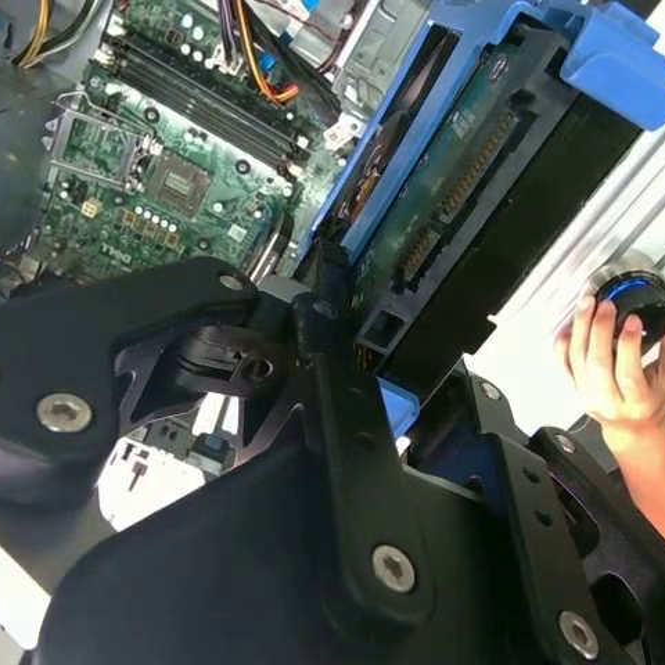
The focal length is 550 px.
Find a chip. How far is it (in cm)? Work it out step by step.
Position in the image: (178, 183)
Opposite edges: (153, 171), (202, 196)
Size in the image = sqrt((202 - 153)**2 + (196 - 171)**2) = 55 px
Real size ~ 4.1 cm
Distance from the camera = focal length * real size / size in the image = 550 * 4.1 / 55 = 41.0 cm
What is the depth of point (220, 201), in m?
0.436
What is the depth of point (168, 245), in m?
0.458
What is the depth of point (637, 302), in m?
0.443
